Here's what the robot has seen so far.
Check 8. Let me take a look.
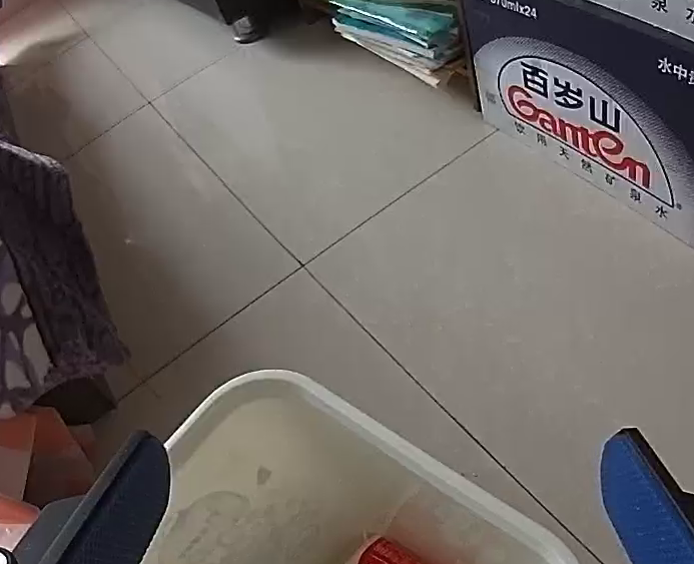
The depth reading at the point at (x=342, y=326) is 67 centimetres.
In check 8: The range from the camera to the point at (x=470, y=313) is 64 centimetres.
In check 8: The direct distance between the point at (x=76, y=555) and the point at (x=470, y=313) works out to 59 centimetres.
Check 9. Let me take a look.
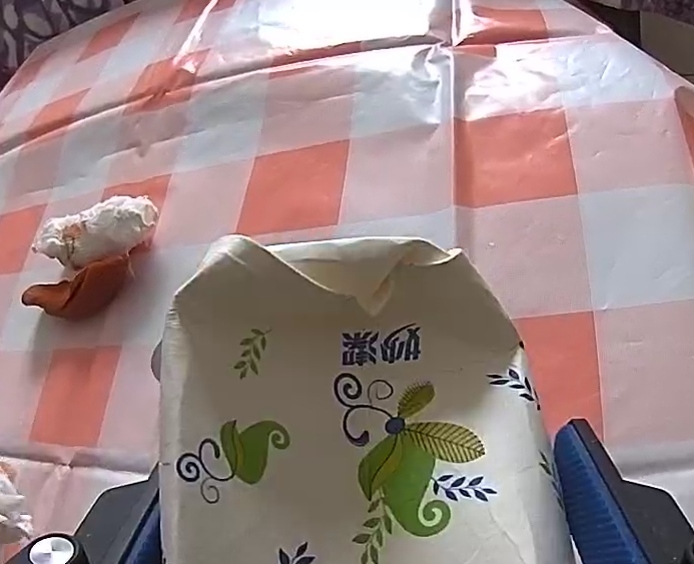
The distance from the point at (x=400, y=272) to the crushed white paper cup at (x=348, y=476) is 4 centimetres.
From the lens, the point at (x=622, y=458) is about 19 centimetres away.
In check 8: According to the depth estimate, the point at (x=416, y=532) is 43 centimetres from the camera.
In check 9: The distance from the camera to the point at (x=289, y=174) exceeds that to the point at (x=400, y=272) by 21 centimetres.
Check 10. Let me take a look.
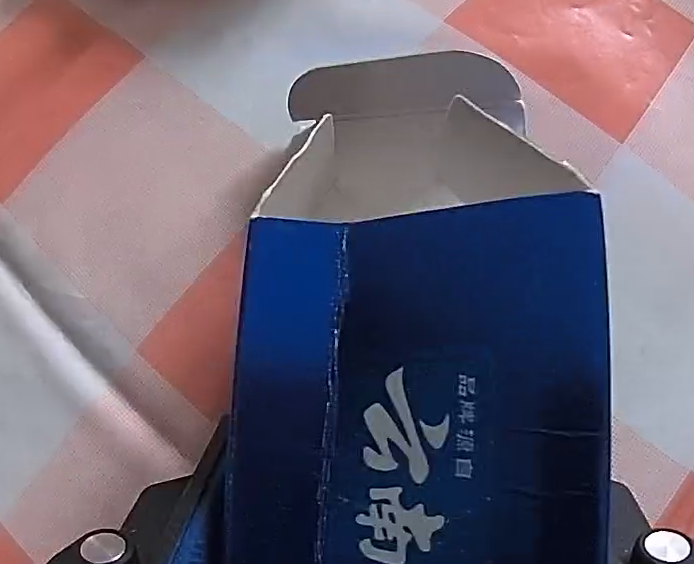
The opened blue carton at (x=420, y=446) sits 8 centimetres from the camera.
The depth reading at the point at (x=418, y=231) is 9 centimetres.
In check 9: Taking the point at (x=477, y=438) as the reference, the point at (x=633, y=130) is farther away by 16 centimetres.
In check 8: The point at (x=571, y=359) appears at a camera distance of 57 centimetres.
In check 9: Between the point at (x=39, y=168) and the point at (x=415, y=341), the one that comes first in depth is the point at (x=415, y=341).
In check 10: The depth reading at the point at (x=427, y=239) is 9 centimetres.
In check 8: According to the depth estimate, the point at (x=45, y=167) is 50 centimetres from the camera.
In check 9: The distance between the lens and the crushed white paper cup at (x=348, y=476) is 10 centimetres.
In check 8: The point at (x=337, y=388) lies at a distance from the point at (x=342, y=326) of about 8 centimetres.
